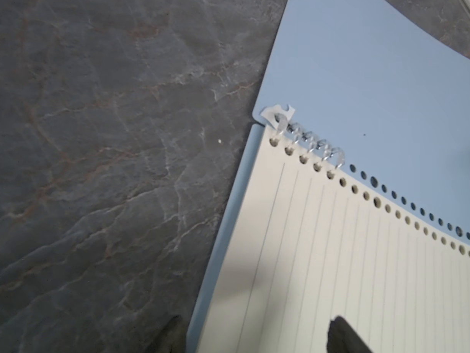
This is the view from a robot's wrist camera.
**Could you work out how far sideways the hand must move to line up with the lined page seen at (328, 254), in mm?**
right: 36 mm

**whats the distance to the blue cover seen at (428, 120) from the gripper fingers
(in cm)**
20.4 cm

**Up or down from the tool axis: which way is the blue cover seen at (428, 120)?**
up

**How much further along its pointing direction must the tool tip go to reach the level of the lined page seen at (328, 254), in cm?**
4.0 cm

